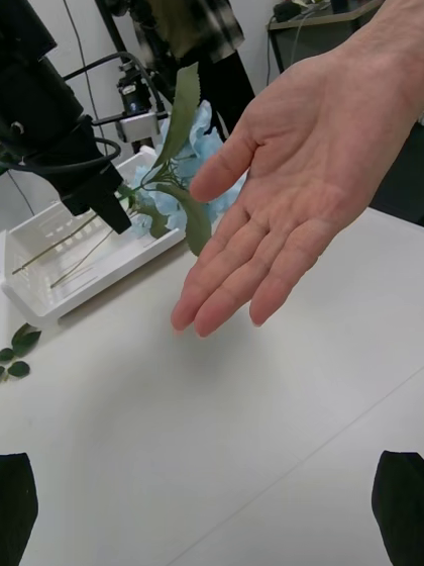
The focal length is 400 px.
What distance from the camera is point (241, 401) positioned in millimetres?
430

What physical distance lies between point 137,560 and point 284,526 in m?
0.133

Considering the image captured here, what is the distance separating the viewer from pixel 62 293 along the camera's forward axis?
74.7cm

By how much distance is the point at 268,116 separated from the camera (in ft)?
0.758

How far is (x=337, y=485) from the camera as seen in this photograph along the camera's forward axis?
1.099 feet

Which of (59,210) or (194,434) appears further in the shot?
(59,210)

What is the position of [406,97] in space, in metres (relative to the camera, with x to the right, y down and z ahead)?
(0.098, -0.094, 0.200)

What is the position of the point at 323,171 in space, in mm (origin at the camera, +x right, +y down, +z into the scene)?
(62, -62, 220)

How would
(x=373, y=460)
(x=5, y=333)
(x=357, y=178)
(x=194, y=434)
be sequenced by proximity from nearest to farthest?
(x=357, y=178) → (x=373, y=460) → (x=194, y=434) → (x=5, y=333)

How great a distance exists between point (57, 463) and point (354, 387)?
0.344 m

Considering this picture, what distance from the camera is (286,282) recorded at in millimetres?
229

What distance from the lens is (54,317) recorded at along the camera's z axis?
0.658m

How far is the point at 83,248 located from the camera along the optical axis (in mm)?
858

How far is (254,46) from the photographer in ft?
7.473

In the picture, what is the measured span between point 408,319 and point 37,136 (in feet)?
1.355

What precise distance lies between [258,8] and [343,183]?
2.479m

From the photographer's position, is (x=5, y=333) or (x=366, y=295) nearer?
(x=366, y=295)

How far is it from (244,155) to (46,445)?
432mm

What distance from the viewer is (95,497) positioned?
0.410 m

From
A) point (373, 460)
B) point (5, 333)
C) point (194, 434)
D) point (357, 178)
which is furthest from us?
point (5, 333)

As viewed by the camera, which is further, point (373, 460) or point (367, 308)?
point (367, 308)

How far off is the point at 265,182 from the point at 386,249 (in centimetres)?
32.5

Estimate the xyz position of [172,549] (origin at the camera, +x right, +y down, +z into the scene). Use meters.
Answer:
(-0.035, 0.229, 0.346)
